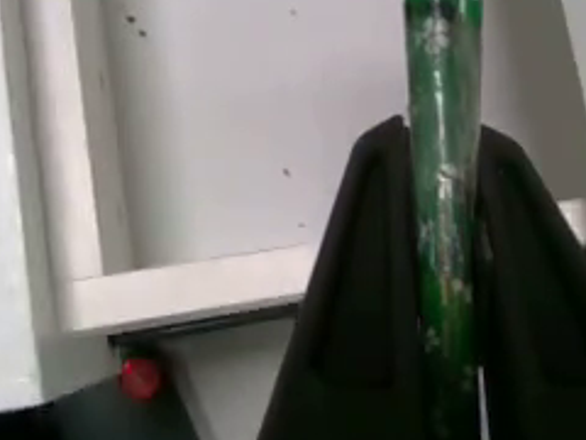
- Guess how far the open drawer located at column 25, row 20 is from the lens. Measure in centimetres.
- 30.0 centimeters
- Guess how far the spot at column 255, row 13 is from the lens. Measure in centimetres.
- 44.7 centimeters
- Guess how far the spot at column 128, row 411 is from the lens. Measure in centimetres.
- 55.8 centimeters
- Guess how far the spot at column 174, row 228 is from the lens. Measure in centimetres.
- 43.8 centimeters
- Guess how far the spot at column 1, row 235 is from the lens. Measure in centimetres.
- 26.0 centimeters
